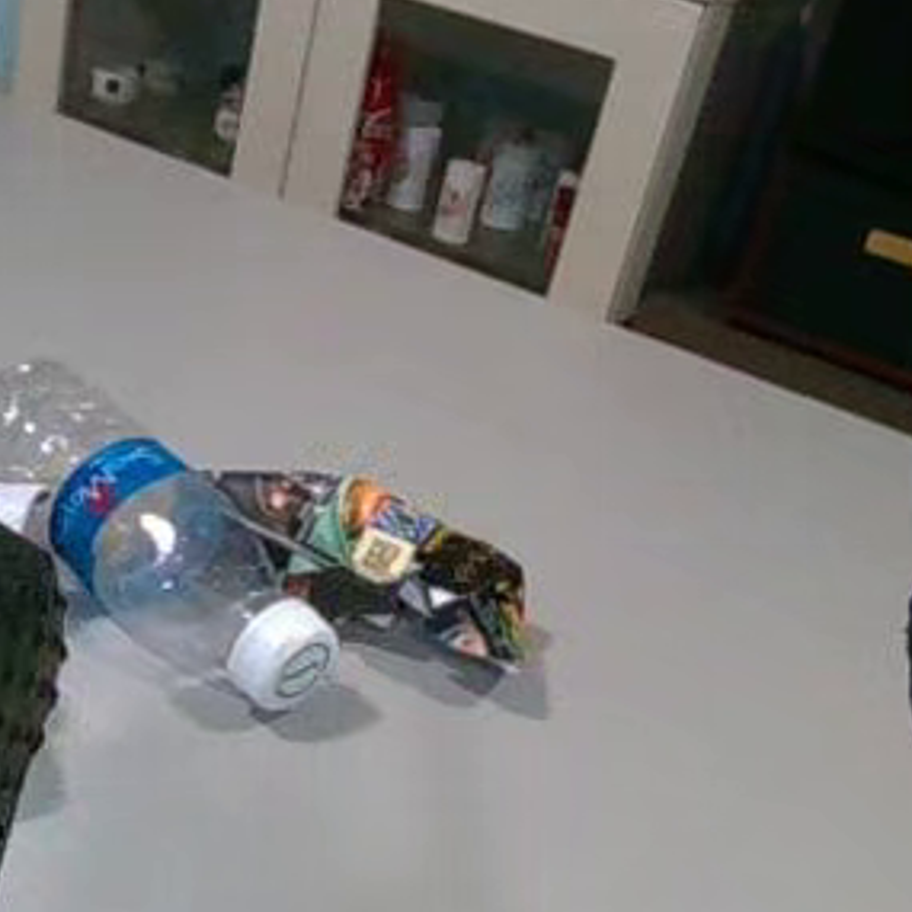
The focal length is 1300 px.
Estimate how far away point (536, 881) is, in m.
0.326
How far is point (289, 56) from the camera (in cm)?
121.6
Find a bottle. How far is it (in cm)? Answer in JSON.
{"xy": [145, 532], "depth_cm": 36.4}
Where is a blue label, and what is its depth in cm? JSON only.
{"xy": [123, 468], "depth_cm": 37.5}
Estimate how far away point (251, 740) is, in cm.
34.9
